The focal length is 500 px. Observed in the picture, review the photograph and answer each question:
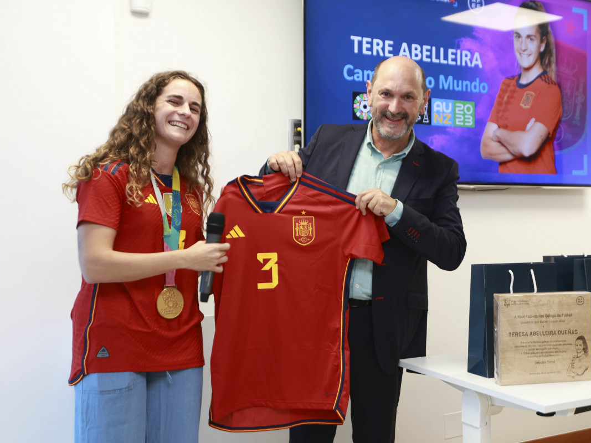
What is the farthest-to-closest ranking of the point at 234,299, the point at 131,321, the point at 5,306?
the point at 5,306, the point at 234,299, the point at 131,321

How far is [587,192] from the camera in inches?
137

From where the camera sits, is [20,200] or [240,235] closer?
[240,235]

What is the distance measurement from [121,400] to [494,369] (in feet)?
3.52

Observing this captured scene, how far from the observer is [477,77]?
2.98 m

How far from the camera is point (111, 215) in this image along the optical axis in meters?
1.32

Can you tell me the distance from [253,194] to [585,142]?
262 centimetres

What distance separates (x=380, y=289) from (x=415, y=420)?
1.68 meters

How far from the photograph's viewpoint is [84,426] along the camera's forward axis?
1314 millimetres

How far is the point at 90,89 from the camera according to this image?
2205 millimetres

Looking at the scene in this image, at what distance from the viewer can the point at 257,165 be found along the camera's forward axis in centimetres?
259

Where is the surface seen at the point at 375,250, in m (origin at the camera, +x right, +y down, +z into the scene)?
(0.26, 0.09, 1.63)

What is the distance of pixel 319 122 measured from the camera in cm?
257

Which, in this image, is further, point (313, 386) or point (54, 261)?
point (54, 261)

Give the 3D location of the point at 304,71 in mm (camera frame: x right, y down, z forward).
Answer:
(45, -763, 2522)

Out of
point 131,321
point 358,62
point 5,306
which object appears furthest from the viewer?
point 358,62

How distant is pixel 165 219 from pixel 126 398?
0.50 m

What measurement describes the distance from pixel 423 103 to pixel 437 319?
5.35 feet

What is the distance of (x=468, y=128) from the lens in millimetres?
2959

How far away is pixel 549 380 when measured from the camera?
4.87 ft

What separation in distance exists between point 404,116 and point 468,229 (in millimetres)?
1567

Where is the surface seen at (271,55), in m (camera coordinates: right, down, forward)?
(-0.12, -0.87, 2.59)

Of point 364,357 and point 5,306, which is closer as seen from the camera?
point 364,357
